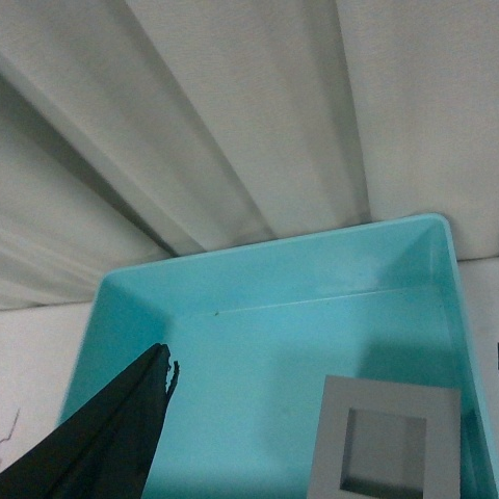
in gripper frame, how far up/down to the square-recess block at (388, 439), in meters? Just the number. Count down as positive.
0.171
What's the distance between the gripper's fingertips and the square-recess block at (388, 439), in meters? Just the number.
0.206
